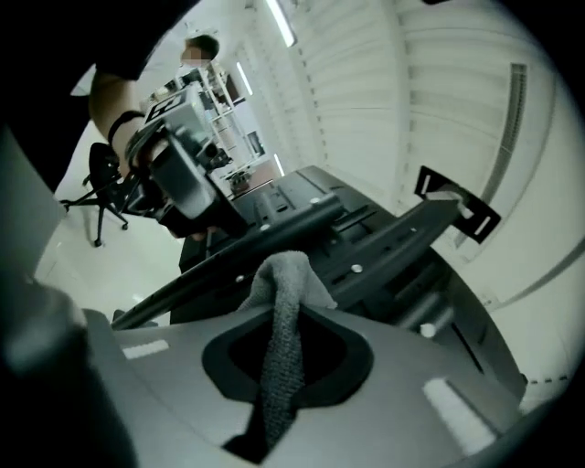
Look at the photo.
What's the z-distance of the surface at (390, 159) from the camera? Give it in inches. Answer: Roughly 48.2 in.
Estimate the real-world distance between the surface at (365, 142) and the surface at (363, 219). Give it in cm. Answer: Around 190.0 cm, point to point.
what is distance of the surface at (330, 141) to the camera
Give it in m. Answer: It's about 2.211 m away.
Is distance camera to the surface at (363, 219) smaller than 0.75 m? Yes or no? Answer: Yes.
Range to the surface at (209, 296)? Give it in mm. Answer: Maybe 207 mm.
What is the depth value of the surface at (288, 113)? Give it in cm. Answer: I'd say 289.5 cm.
